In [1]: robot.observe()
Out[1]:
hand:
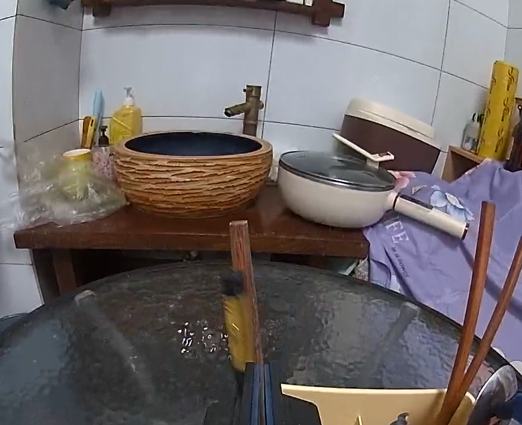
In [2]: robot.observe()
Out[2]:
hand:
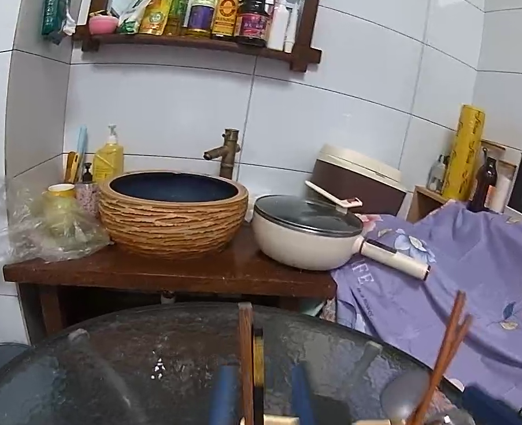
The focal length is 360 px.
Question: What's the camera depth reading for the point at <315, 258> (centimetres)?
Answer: 82.3

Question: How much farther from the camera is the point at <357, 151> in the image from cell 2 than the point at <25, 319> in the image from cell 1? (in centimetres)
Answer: 83.6

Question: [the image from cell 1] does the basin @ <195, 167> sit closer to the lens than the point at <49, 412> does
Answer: Nope

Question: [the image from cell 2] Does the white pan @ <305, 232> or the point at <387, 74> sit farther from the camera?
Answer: point at <387, 74>

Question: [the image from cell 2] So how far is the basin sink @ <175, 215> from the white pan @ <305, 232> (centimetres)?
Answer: 29.0

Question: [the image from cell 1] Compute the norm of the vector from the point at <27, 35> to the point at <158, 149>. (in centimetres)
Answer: 48.8

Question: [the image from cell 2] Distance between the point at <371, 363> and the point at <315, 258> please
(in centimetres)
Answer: 31.8

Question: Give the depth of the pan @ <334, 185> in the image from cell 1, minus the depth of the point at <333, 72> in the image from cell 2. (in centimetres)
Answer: -41.4

